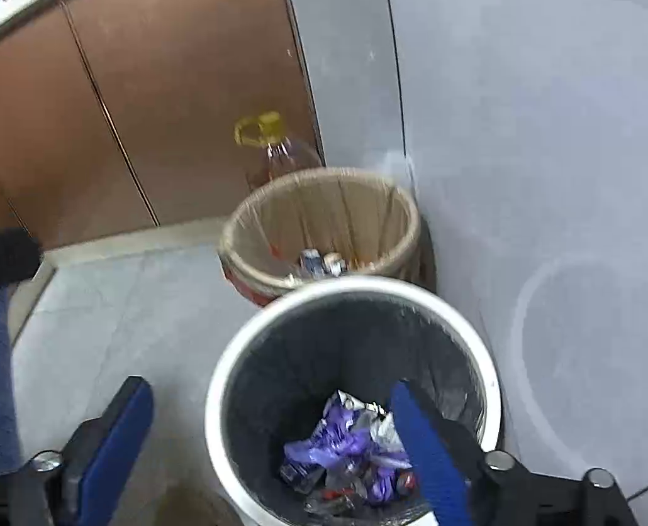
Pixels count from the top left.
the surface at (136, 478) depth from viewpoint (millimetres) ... 541
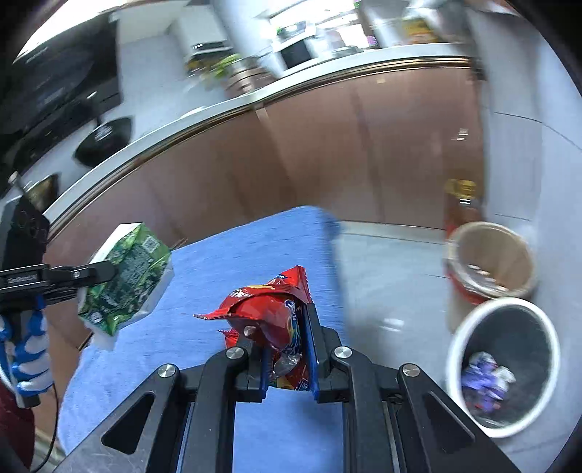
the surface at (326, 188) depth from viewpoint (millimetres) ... 991
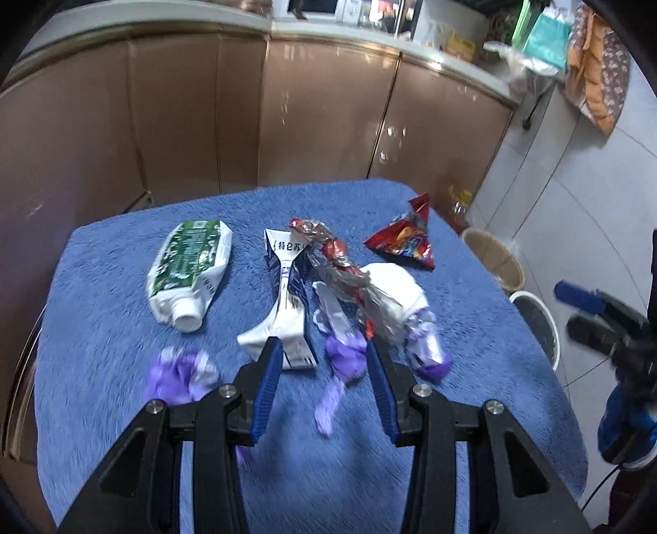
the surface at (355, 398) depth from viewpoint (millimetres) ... 183
